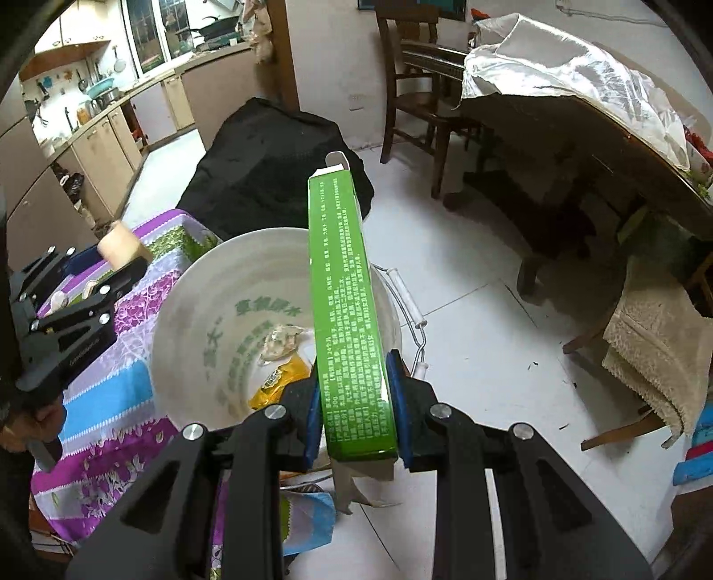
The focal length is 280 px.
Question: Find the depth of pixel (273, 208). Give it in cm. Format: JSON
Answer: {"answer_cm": 96.3}

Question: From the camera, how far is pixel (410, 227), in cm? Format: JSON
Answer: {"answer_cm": 107.3}

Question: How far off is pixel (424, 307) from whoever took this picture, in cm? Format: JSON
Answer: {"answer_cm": 87.4}

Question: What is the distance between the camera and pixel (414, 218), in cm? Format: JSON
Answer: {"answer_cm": 110.3}

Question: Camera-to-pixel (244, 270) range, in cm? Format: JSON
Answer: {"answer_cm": 30.9}

